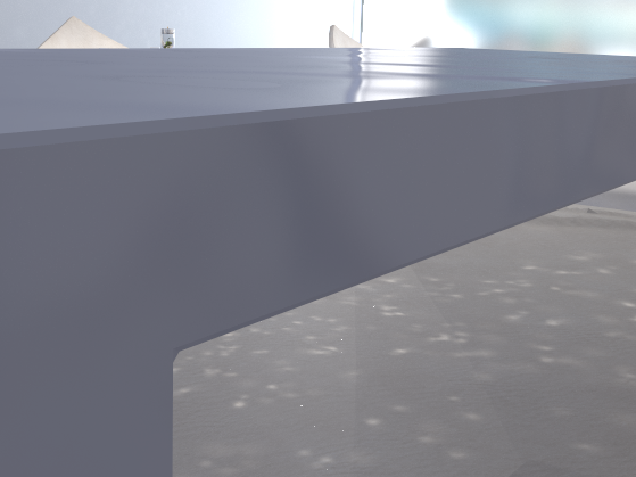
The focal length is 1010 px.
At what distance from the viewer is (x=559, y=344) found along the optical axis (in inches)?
47.6

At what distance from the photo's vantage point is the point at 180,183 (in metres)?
0.27

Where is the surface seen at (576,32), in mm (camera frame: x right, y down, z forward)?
(600, -479, 2328)

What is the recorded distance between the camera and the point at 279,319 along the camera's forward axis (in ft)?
4.08

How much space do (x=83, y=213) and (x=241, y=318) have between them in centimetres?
7

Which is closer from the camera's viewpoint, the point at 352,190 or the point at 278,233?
the point at 278,233

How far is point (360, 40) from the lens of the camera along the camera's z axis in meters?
13.7

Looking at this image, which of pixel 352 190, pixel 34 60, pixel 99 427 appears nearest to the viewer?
pixel 99 427

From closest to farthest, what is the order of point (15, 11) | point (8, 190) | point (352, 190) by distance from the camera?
point (8, 190) < point (352, 190) < point (15, 11)

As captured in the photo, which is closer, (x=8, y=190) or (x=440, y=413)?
(x=8, y=190)

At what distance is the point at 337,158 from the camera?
34 centimetres

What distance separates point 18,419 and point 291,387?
80cm

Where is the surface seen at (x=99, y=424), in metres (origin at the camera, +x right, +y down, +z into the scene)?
(-0.06, 0.05, 0.26)

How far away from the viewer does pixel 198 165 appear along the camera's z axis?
0.28m

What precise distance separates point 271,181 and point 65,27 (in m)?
5.53

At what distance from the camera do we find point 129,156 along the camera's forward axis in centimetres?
25

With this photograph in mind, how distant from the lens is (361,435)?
0.93 m

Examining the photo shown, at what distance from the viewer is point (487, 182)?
17.4 inches

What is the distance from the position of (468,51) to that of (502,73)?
1.66ft

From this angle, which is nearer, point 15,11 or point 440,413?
point 440,413

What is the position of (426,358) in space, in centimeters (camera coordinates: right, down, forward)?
(12, 13, 113)

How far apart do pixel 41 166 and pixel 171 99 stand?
106mm

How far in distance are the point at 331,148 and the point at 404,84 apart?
0.14m
